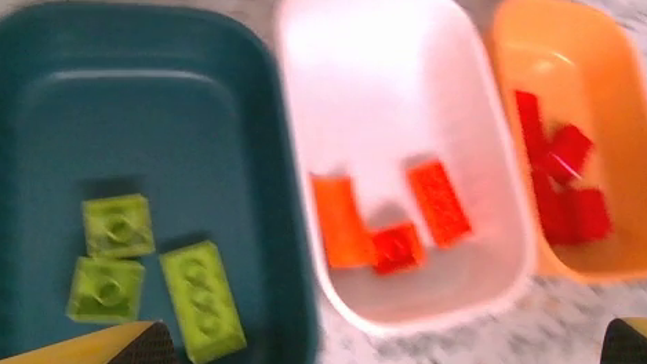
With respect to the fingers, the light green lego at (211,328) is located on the left.
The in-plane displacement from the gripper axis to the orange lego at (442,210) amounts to 4.7 centimeters to the right and 15.1 centimeters down.
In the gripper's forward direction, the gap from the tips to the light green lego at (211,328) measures 17.0 centimeters.
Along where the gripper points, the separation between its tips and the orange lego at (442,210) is 28.3 centimeters.
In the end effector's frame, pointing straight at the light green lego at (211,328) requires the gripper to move down.
